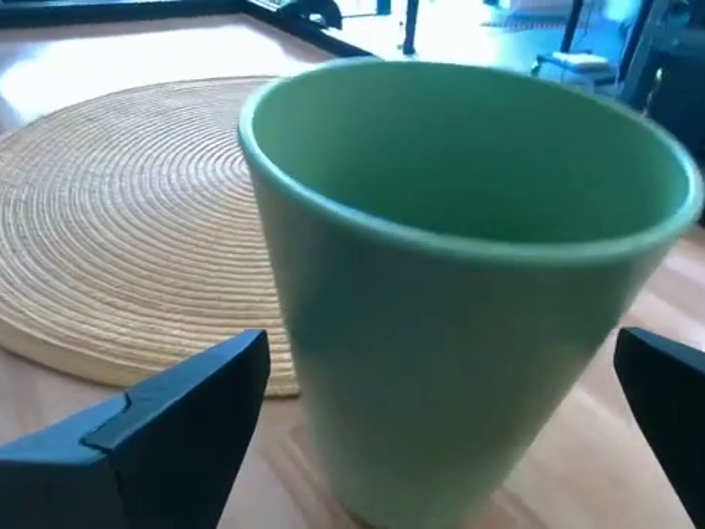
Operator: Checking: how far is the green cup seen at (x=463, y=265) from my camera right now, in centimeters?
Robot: 6.2 centimeters.
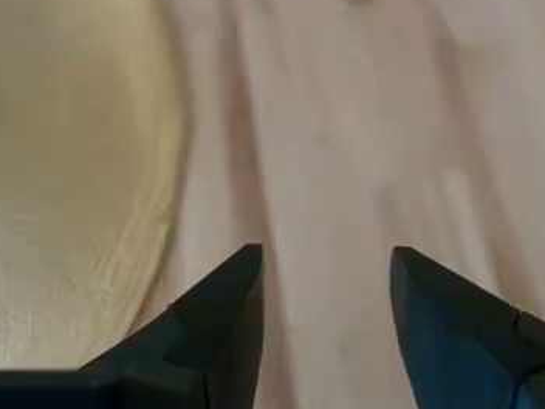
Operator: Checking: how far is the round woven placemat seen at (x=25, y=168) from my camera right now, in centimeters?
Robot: 26.7 centimeters.
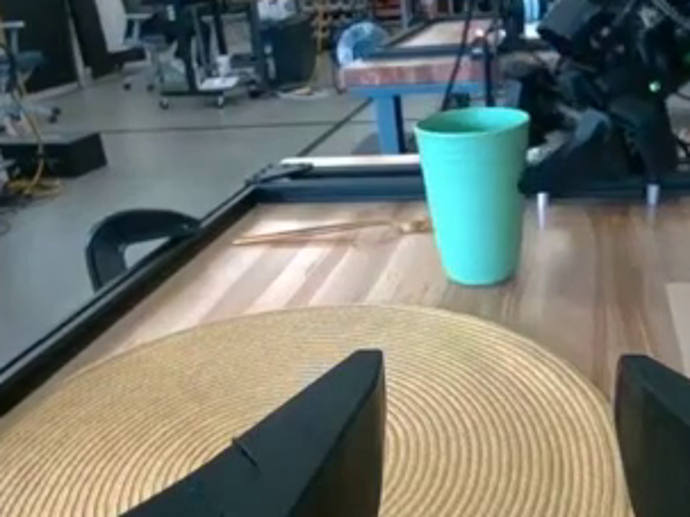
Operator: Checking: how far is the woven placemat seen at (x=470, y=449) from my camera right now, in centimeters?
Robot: 37.3 centimeters.
